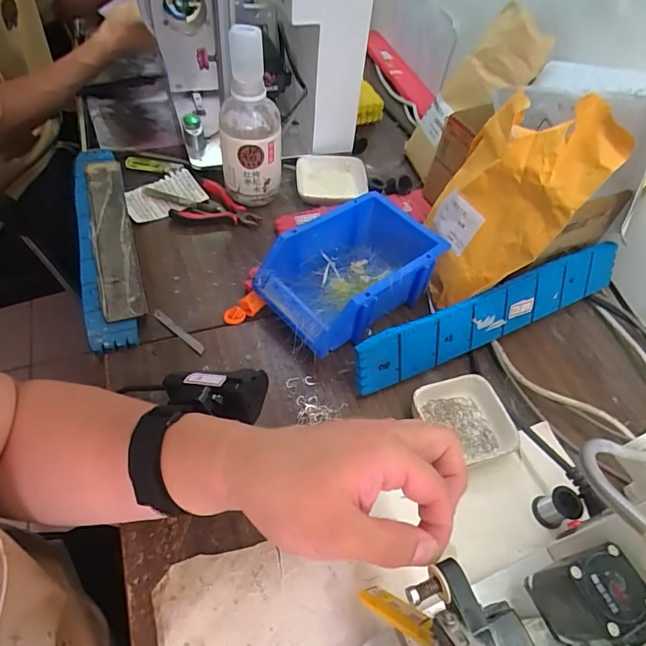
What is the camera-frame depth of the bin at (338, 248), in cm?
50.6
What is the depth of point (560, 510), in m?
0.38
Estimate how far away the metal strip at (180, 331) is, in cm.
48.7
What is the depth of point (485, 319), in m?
0.48
